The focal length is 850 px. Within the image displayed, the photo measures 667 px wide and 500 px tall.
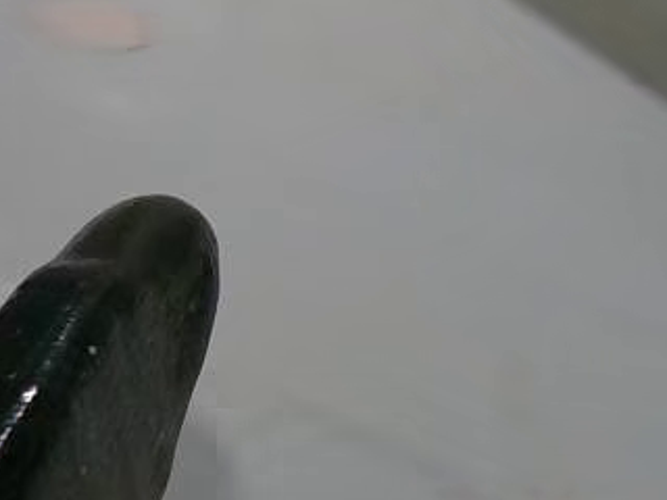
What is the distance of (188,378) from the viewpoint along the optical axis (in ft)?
0.32

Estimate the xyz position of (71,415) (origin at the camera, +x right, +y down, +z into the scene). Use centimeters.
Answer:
(-1.9, 1.2, 6.7)

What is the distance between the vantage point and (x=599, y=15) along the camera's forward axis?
825mm

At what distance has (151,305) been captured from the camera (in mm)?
81

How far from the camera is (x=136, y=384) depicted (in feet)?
0.26

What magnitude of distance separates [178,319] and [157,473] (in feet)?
0.05

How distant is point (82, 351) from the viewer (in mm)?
70

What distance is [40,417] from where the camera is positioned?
0.07m

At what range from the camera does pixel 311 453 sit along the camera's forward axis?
0.692ft

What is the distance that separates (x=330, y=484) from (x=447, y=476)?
0.104 ft

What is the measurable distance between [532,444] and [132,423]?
0.574 ft

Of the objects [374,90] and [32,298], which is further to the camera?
[374,90]

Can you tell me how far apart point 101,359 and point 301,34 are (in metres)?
0.36

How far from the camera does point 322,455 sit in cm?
21.1

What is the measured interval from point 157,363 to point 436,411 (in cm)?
16.0

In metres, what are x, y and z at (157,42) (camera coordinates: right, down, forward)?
(-0.074, -0.088, 0.360)

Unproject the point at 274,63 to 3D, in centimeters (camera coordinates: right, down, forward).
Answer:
(-2.6, -8.4, 37.7)

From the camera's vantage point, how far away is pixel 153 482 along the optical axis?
0.09 meters

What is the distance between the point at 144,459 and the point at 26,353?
0.064 ft
